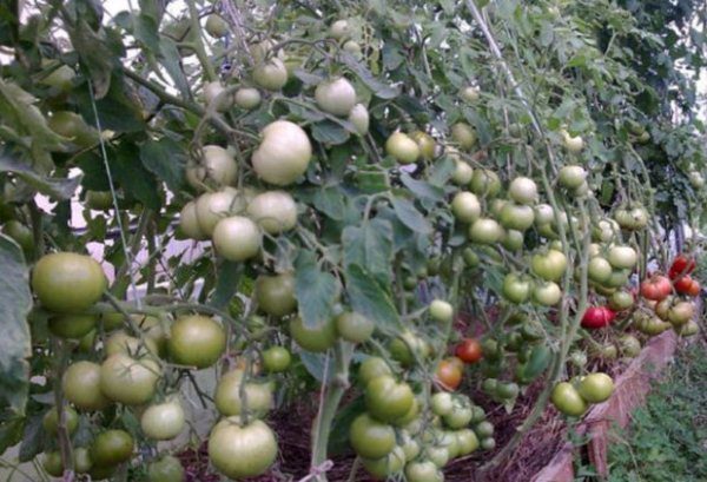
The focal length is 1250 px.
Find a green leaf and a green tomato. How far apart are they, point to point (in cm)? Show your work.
Green leaf: at (314, 290), depth ≈ 125.4 cm
Green tomato: at (67, 282), depth ≈ 124.3 cm
Difference in the image plane ≈ 24.6 cm
Depth difference = 125.4 − 124.3 = 1.1 cm
Straight-line distance = √(difference in the image plane² + depth difference²) = √(24.6² + 1.1²) = 24.6 cm
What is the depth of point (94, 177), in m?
1.503
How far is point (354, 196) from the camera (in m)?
1.477
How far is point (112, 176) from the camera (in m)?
1.512
